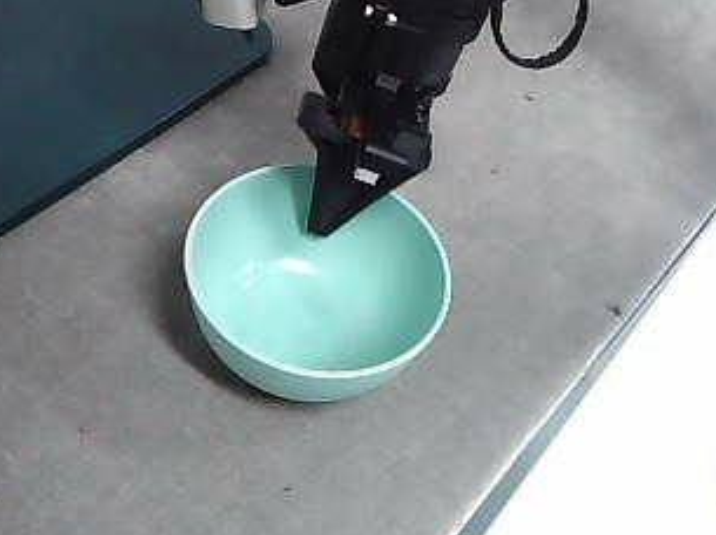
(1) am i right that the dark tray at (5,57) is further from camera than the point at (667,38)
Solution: no
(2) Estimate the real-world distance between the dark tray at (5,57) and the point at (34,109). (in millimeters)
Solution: 43 mm
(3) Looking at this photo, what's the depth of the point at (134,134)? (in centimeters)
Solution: 56.8 cm
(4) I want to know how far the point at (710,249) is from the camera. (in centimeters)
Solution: 60.9 cm
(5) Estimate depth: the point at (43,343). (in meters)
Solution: 0.484 m
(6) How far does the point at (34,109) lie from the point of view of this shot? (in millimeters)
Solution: 566 mm
